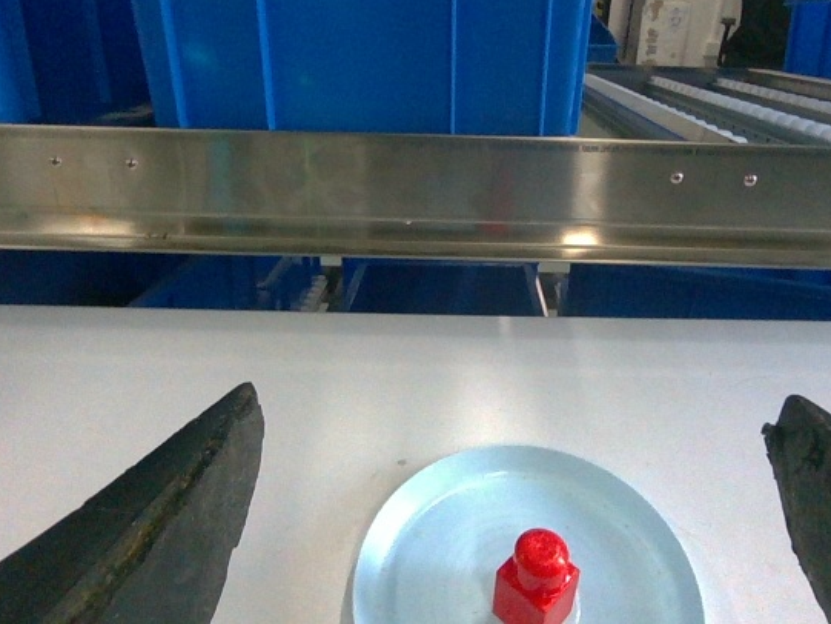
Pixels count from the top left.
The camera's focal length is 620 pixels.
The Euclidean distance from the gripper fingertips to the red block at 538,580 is 23 centimeters.
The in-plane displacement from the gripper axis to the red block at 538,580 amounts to 3 centimeters to the right and 21 centimeters down.
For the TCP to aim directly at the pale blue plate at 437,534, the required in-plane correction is 3 centimeters to the left and 25 centimeters down.
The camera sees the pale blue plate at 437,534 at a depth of 37 centimeters.
